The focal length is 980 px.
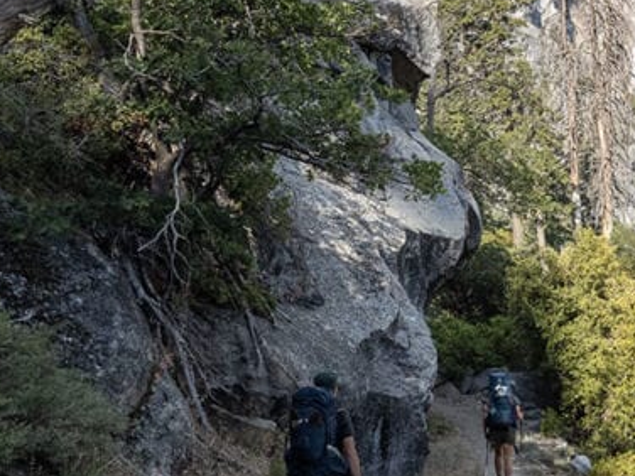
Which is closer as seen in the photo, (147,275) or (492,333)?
(147,275)

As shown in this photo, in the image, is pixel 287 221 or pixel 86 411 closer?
pixel 86 411

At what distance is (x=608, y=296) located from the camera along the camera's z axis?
20876 mm

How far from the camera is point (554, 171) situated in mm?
32416

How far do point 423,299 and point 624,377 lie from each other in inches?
201

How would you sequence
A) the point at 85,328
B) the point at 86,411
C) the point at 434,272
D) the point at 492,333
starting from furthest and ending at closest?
the point at 492,333 → the point at 434,272 → the point at 85,328 → the point at 86,411

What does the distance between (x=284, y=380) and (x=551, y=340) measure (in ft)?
35.9

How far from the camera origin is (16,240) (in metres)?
9.31

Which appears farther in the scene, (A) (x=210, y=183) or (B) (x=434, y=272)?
(B) (x=434, y=272)

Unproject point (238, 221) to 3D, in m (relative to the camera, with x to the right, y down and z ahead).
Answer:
(-0.84, -0.20, 11.39)

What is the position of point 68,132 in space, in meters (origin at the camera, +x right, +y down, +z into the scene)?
(-2.59, -1.15, 11.01)

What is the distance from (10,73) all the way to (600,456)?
12357mm

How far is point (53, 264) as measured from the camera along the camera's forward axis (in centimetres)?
948

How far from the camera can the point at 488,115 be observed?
32.9 meters

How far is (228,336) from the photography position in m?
11.6

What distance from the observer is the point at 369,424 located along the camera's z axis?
1211 centimetres

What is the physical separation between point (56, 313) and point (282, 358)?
330 centimetres

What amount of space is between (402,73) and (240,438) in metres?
9.39

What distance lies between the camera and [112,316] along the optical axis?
942cm

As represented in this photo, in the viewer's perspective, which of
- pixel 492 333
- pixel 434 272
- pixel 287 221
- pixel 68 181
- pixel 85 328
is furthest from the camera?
pixel 492 333

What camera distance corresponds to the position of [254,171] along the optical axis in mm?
11461

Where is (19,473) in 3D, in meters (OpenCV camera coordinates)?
(-1.95, 1.56, 7.26)

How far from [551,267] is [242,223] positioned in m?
12.9
